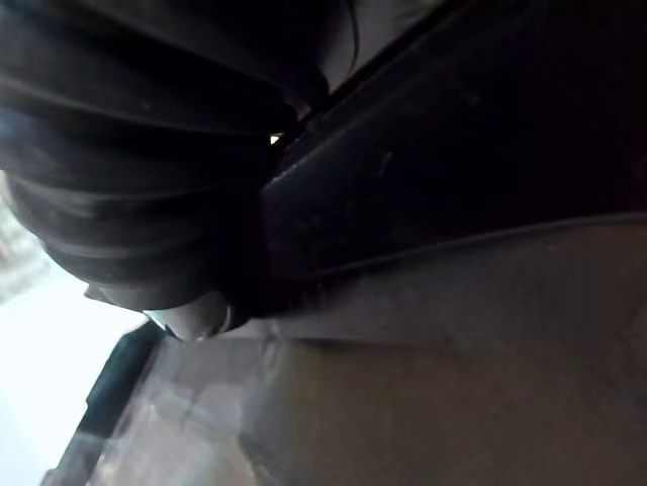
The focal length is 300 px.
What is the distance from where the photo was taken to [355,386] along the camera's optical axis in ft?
0.187

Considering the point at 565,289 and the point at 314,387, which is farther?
the point at 314,387

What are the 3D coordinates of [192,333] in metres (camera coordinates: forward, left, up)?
(0.078, 0.031, -0.020)

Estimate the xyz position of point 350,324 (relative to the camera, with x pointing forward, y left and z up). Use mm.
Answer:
(60, -7, -14)

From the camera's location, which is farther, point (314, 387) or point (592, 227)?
point (314, 387)

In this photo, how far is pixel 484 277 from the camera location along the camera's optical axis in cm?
4.7

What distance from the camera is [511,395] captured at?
40 millimetres

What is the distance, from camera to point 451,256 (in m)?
0.052

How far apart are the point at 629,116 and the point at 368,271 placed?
0.146 ft

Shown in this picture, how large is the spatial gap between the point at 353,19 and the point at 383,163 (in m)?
0.025

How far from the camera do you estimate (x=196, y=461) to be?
84 millimetres

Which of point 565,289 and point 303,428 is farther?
point 303,428

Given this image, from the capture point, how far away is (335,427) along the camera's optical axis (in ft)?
0.190

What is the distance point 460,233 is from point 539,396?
26 mm

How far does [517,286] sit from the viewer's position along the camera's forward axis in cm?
4.4

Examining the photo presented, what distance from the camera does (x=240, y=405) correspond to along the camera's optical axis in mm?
81

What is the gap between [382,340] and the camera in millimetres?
56

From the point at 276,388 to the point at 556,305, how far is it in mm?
58

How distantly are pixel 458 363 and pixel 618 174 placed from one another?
0.034 m

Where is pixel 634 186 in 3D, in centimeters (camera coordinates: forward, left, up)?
(3.8, -4.1, 0.9)
